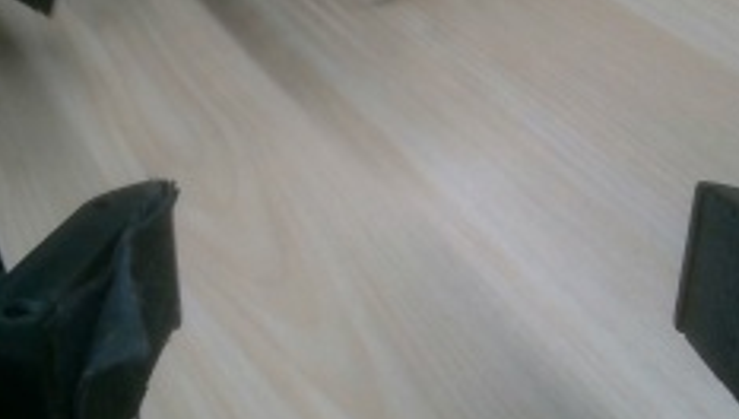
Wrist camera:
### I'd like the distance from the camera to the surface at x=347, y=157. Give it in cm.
19.5 cm

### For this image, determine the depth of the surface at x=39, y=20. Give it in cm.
27.3 cm

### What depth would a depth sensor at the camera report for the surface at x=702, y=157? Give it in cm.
16.8 cm

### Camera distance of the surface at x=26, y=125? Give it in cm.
23.8 cm

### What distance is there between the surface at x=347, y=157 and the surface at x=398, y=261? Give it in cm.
3.8 cm

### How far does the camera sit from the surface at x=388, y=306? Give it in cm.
16.7 cm

